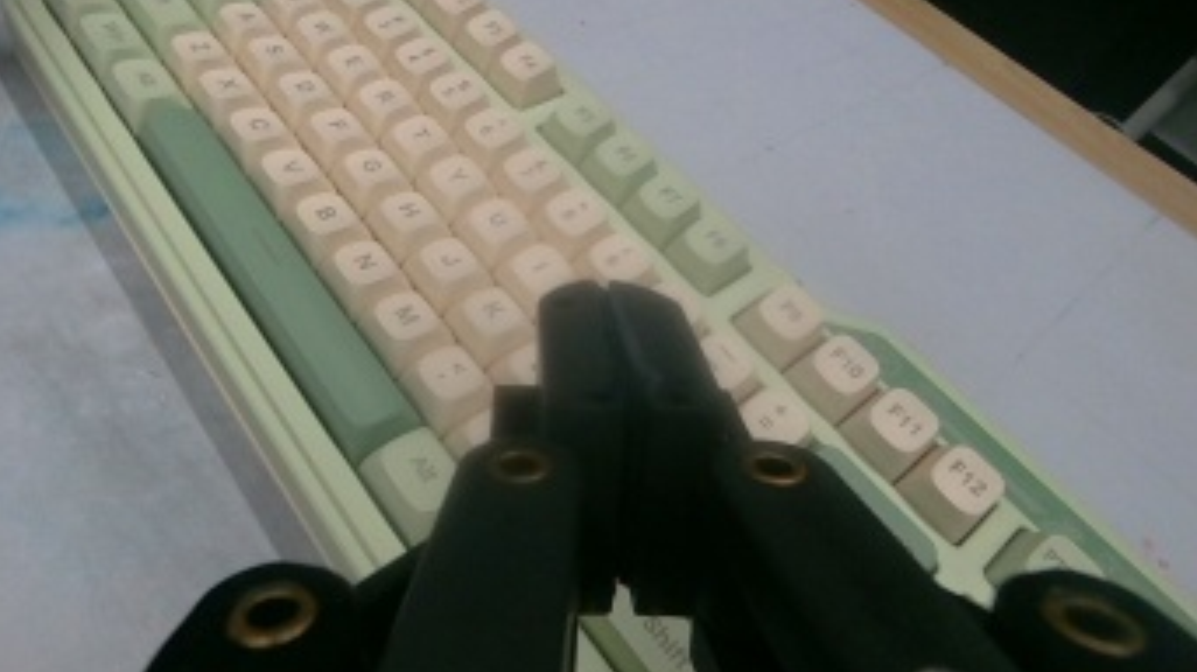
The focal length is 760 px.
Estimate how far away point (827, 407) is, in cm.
19.0
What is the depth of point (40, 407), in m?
0.179
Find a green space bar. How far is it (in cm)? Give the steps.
Location: (365, 411)
Edge pixels: (239, 296), (300, 255)
Size in the image = √((300 - 239)² + (296 - 255)²) = 73 px
Physical size ≈ 1.7 cm
Distance = focal length · physical size / size in the image = 760 · 1.7 / 73 = 17.7 cm
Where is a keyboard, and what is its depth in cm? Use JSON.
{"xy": [369, 176], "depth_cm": 20.6}
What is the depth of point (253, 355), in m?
0.176
